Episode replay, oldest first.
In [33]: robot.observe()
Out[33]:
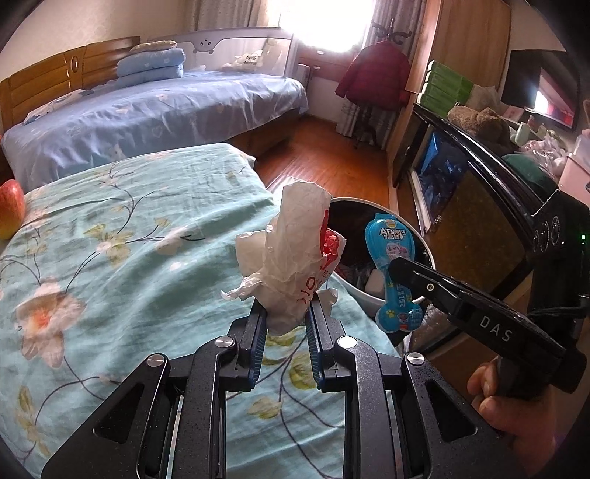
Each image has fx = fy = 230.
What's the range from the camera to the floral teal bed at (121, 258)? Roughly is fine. 0.19 m.
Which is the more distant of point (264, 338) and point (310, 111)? Point (310, 111).
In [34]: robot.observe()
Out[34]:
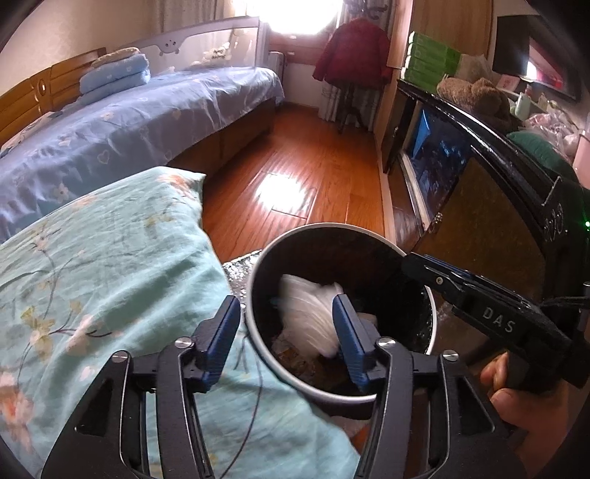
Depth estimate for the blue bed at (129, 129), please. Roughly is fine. 0.46 m.
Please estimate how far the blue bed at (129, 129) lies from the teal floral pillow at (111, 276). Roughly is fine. 0.51 m.
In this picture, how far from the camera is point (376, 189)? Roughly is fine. 1.22 m.
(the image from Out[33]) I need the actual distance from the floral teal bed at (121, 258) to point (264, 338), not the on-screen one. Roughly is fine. 0.18 m.
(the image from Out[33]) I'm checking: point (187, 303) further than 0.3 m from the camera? No.
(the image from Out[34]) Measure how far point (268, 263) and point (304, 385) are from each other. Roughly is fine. 0.13 m.
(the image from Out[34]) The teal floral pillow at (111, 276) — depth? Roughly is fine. 0.17 m.
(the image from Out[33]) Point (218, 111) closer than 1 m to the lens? Yes.
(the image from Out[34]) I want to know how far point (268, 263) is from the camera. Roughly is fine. 0.23 m.
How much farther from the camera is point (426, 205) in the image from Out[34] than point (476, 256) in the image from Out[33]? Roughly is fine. 0.28 m.
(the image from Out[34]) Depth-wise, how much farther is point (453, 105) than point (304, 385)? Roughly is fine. 0.23 m.
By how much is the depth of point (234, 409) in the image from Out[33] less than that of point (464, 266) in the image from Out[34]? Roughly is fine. 0.19 m.
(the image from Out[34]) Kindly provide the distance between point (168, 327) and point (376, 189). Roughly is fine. 1.29 m.
